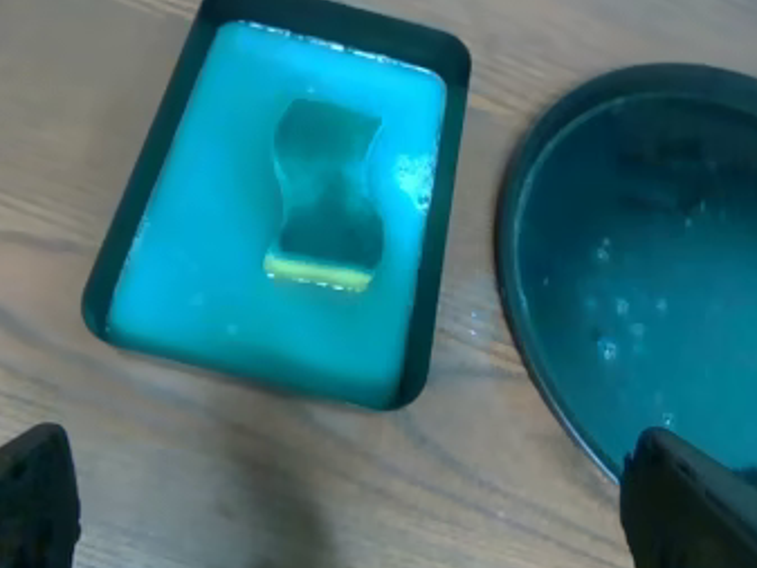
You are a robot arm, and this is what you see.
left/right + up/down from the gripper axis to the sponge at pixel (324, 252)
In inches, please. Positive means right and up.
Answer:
-0.6, -5.4
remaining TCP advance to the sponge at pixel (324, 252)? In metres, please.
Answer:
0.299
